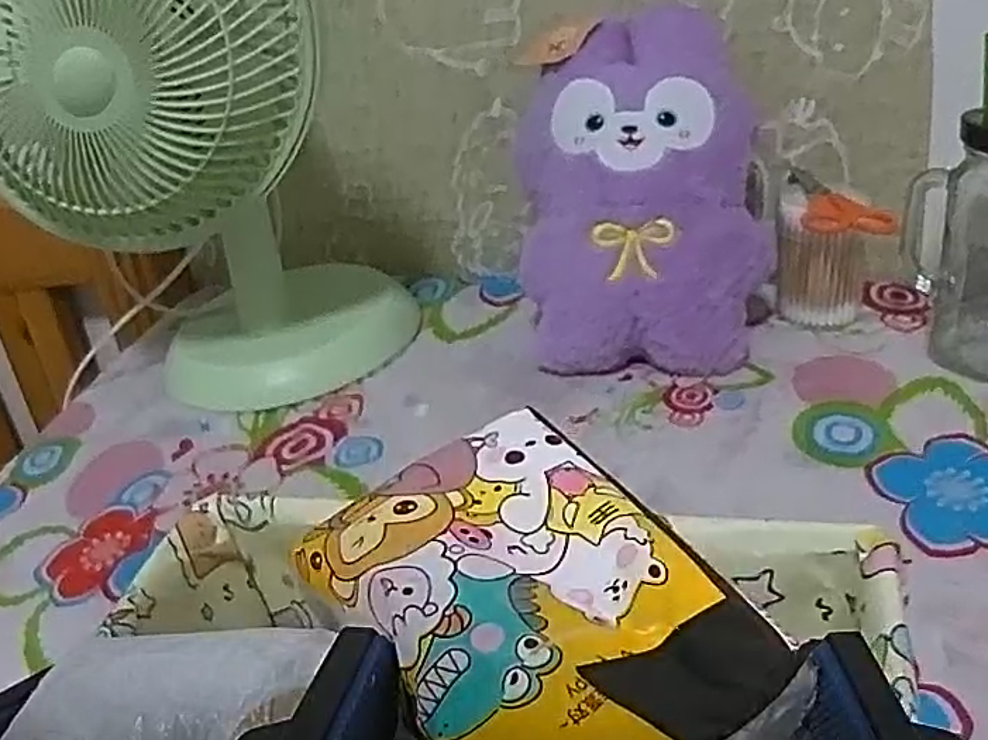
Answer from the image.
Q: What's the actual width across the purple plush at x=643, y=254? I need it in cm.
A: Approx. 11.9 cm.
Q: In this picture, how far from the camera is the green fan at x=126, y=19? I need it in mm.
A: Approx. 317 mm.
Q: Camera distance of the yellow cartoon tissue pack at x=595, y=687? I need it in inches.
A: Approx. 4.0 in.
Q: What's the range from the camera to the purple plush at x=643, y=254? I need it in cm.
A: Approx. 44.7 cm.
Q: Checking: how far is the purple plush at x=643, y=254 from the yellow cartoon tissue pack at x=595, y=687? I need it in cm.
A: Approx. 36.7 cm.
